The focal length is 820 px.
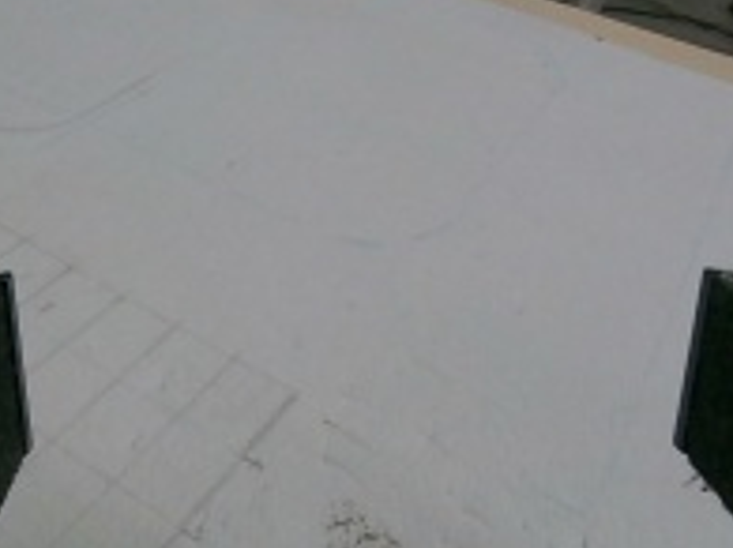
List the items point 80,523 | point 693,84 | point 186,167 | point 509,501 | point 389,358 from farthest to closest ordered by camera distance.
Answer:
point 693,84
point 186,167
point 389,358
point 509,501
point 80,523

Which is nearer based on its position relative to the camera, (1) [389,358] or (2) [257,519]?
(2) [257,519]

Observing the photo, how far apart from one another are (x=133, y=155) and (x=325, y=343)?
0.104m

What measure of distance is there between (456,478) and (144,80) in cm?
20.1

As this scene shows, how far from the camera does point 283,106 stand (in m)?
0.312

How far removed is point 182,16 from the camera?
1.170 ft

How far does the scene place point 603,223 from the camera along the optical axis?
0.287 meters

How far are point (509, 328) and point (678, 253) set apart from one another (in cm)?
7.5

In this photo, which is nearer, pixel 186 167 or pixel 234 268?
pixel 234 268

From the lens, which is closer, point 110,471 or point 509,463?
point 110,471

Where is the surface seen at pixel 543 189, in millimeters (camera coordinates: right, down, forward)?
(61, -30, 297)

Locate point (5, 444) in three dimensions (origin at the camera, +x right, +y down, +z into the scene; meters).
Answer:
(-0.042, 0.020, 0.091)

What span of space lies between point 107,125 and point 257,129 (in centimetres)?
5.5

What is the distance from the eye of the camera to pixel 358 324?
0.765 feet

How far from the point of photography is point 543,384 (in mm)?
228

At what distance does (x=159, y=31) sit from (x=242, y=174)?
10.7cm

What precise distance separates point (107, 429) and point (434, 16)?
26.8cm

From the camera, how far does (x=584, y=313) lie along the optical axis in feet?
0.825

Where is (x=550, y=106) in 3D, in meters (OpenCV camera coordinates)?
(0.073, -0.067, 0.341)

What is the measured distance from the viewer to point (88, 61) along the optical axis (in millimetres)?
318

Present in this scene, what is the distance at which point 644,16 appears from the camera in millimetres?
2055

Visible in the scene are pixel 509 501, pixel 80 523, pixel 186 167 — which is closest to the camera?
pixel 80 523

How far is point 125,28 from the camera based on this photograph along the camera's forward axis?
342mm
